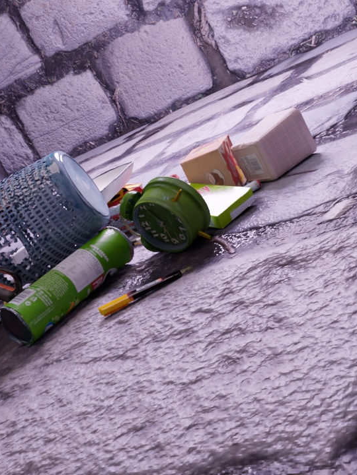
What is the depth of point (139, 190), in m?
1.136
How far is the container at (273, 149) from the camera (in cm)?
107.0
